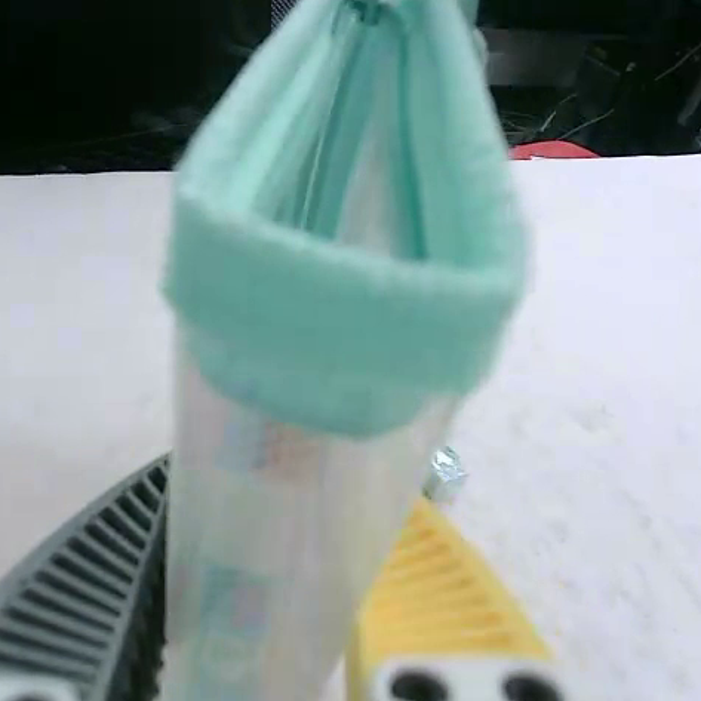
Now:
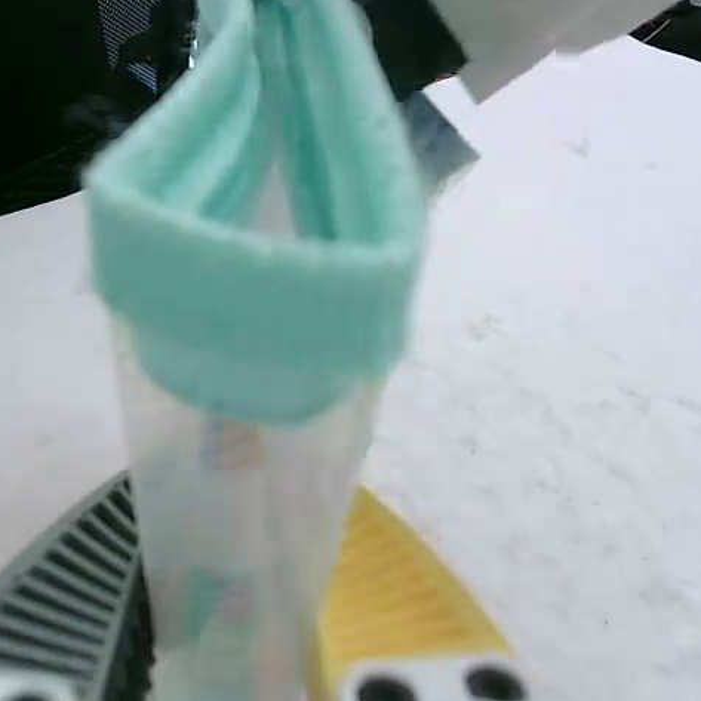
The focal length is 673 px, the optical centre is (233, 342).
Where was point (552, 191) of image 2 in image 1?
[685, 313]
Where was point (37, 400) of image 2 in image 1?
[148, 360]
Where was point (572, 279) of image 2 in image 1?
[689, 405]
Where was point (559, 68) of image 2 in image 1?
out of view
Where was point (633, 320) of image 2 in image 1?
out of view
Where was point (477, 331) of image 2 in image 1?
[585, 427]
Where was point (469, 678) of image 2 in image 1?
on the gripper
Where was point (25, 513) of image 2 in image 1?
[117, 463]
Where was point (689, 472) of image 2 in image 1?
out of view
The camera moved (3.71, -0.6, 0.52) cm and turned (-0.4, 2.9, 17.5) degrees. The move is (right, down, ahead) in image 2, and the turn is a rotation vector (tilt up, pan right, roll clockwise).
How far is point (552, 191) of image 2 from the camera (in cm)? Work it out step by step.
Match in image 1: (685, 313)
Lens distortion: small
Without the rotation = (685, 313) rotated by (0.4, -2.9, -17.5) degrees = (609, 184)
Parallax in x = 609 − 552 = 57 px
Pixels from centre = 609 − 233 = 376 px
Depth = (focal length × move right − pixels from centre × move ahead) / parallax = (673 × 3.71 − 376 × 0.52) / 57 = (2496.83 − 195.52) / 57 = 2301.31 / 57 = 40.4 cm
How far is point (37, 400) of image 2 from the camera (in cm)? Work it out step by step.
Match in image 1: (148, 360)
Lens distortion: small
Without the rotation = (148, 360) rotated by (0.4, -2.9, -17.5) degrees = (122, 386)
Parallax in x = 122 − 37 = 85 px
Pixels from centre = 122 − 233 = -111 px
Depth = (focal length × move right − pixels from centre × move ahead) / parallax = (673 × 3.71 − (-111) × 0.52) / 85 = (2496.83 − (-57.72)) / 85 = 2554.55 / 85 = 30.1 cm
